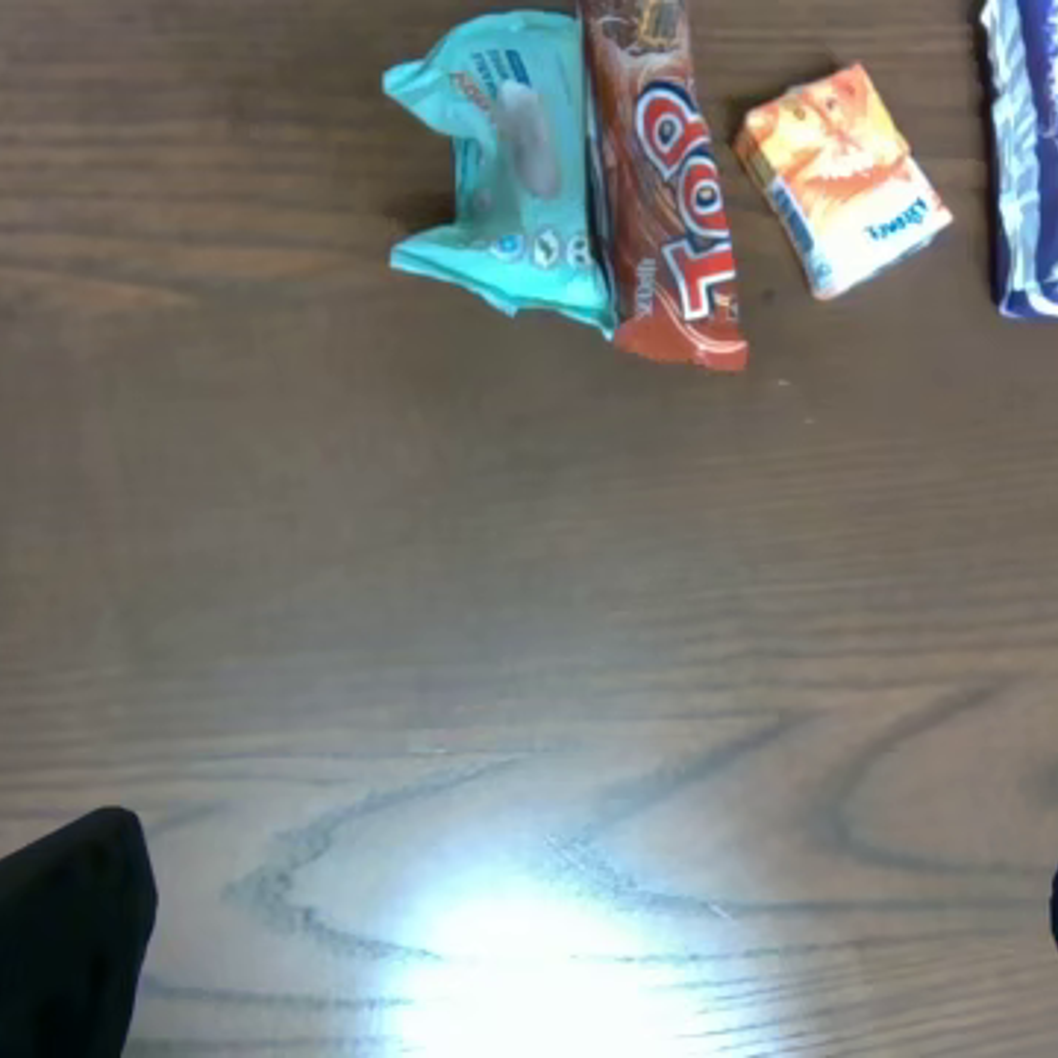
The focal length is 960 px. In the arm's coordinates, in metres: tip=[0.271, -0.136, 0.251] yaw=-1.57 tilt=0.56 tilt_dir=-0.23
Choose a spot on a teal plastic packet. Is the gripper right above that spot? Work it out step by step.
Teal plastic packet: at (495, 89)
Where the gripper would land: (492, 681)
Error right in the image ~ -0.005 m
Error up in the image ~ 0.203 m
Image right, in the arm's axes = (cos(yaw), sin(yaw)) = (cos(-1.57), sin(-1.57)) = (0.001, -1.000)
Image up, in the arm's axes = (-sin(yaw), cos(yaw)) = (1.000, 0.001)
Move = error right * image right + error up * image up = -0.005 * (0.001, -1.000) + 0.203 * (1.000, 0.001) = (0.203, 0.005) m
Goal = tip + move = (0.271, -0.136) + (0.203, 0.005) = (0.474, -0.131) m
Distance to move = sqrt(0.203**2 + 0.005**2) = 0.203 m
Lined up (within 0.02 m)? 0.203 >= 0.02, so no
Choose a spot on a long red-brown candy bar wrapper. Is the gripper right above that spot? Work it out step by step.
Long red-brown candy bar wrapper: at (665, 221)
Where the gripper would land: (492, 681)
Error right in the image ~ 0.055 m
Error up in the image ~ 0.161 m
Image right, in the arm's axes = (cos(yaw), sin(yaw)) = (cos(-1.57), sin(-1.57)) = (0.001, -1.000)
Image up, in the arm's axes = (-sin(yaw), cos(yaw)) = (1.000, 0.001)
Move = error right * image right + error up * image up = 0.055 * (0.001, -1.000) + 0.161 * (1.000, 0.001) = (0.161, -0.055) m
Goal = tip + move = (0.271, -0.136) + (0.161, -0.055) = (0.432, -0.191) m
Distance to move = sqrt(0.161**2 + (-0.055)**2) = 0.170 m
Lined up (within 0.02 m)? 0.170 >= 0.02, so no
